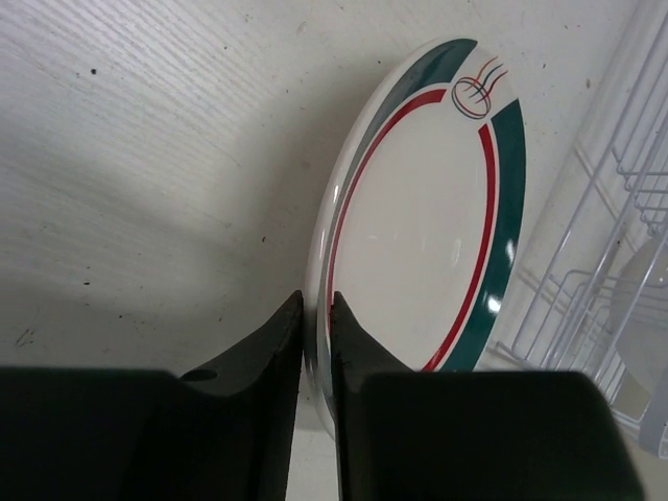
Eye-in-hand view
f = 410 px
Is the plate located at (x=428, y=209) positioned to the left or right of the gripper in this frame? right
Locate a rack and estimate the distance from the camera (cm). (x=616, y=262), 43 centimeters
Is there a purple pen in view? nope
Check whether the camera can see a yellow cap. nope
